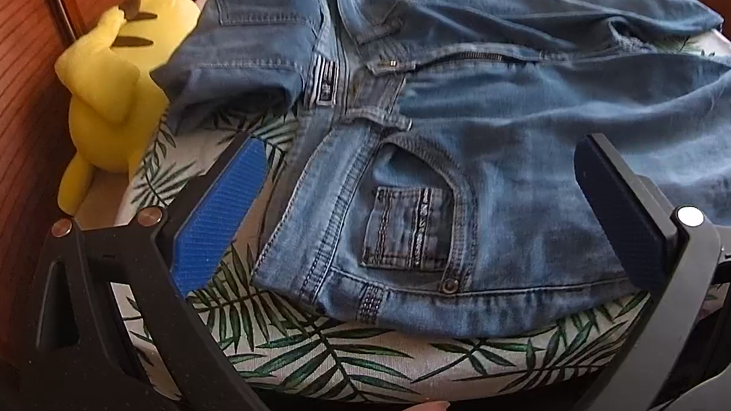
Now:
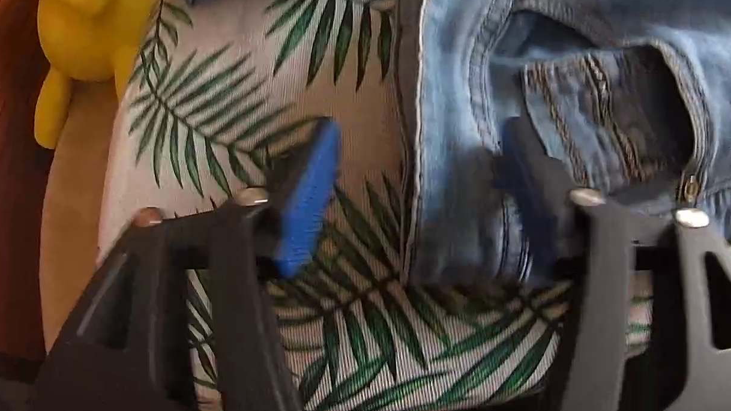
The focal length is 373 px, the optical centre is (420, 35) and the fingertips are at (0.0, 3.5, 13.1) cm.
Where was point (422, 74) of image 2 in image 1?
[293, 195]
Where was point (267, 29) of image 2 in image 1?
[217, 156]
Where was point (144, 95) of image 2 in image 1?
[143, 184]
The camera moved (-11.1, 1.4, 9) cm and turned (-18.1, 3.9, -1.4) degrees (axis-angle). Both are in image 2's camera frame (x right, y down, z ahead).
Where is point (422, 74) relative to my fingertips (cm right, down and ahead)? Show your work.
Same point in image 1: (293, 195)
Lens distortion: too large to triangulate
Depth by eye ≈ 14.0 cm
Right of the camera = (x − centre x) × depth / focal length = (422 − 420) × 14.0 / 373 = 0.1 cm
Down from the camera = (y − centre y) × depth / focal length = (74 − 35) × 14.0 / 373 = 1.5 cm
From the fingertips = (right, down, depth) − fingertips = (0.1, 1.5, 14.0) − (0.0, 3.5, 13.1) = (0.1, -2.0, 0.9) cm
Between the fingers? maybe
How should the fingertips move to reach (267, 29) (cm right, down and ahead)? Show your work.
Same point in image 1: (217, 156)
Lens distortion: too large to triangulate
Depth by eye ≈ 17.9 cm
Right of the camera ≈ -7.8 cm
Down from the camera ≈ -0.3 cm
From the fingertips = (right, down, depth) − fingertips = (-7.8, -0.3, 17.9) − (0.0, 3.5, 13.1) = (-7.8, -3.8, 4.8) cm
Between the fingers? no
